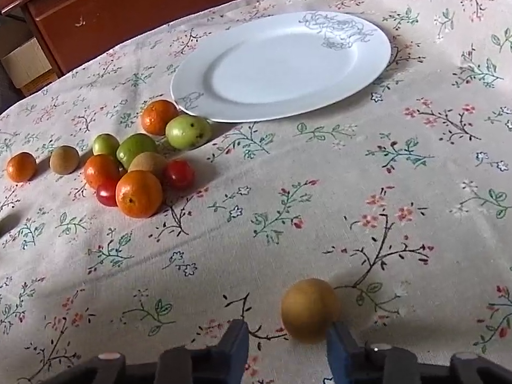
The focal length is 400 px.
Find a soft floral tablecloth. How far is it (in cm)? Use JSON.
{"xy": [477, 209], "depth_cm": 20.8}
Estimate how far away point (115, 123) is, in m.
0.351
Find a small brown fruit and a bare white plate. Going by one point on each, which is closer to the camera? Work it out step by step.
Small brown fruit: at (310, 308), depth: about 17.4 cm
Bare white plate: at (281, 66), depth: about 34.3 cm
Compare the depths: 17.4 < 34.3
Closer: small brown fruit
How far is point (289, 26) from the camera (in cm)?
38.7
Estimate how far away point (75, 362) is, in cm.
20.0
